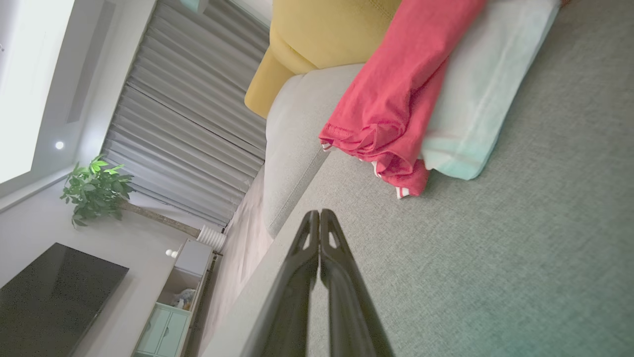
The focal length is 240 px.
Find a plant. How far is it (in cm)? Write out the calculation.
Position in the image: (96, 191)
Endpoints: (71, 203), (131, 177)
Size in pixels = √((131 - 71)² + (203 - 177)²) = 65 px
True size ≈ 73.6 cm
Distance from the camera = focal length · true size / size in pixels = 240 · 73.6 / 65 = 271.8 cm
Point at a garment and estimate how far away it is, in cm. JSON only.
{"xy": [396, 99], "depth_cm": 17.7}
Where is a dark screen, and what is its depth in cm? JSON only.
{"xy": [54, 292], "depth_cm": 192.9}
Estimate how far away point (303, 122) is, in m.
0.744
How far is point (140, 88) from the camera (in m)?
3.108
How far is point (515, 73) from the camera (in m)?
0.152
